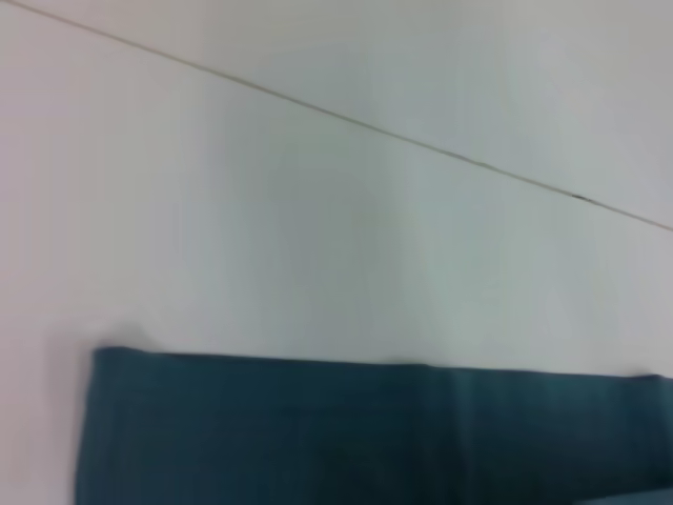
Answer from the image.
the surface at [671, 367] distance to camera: 48.0 centimeters
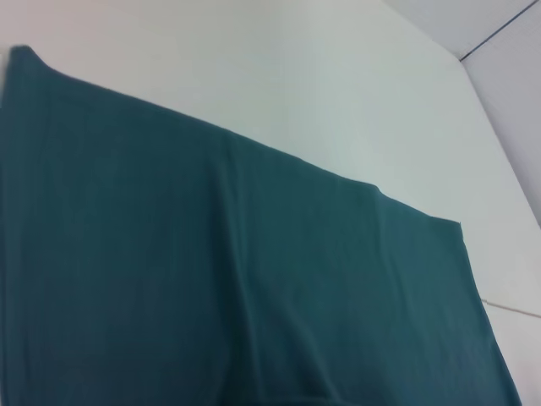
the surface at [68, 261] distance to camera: 29.9 centimeters
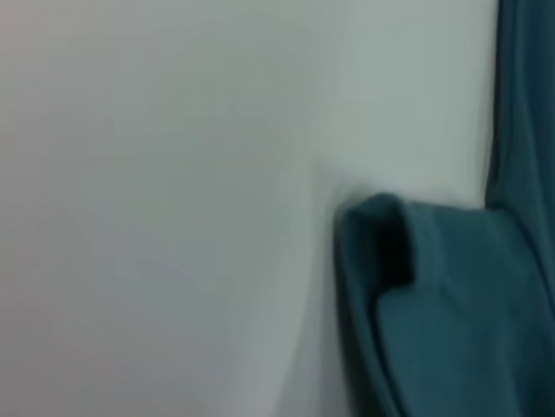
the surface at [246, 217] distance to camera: 17.2 centimeters
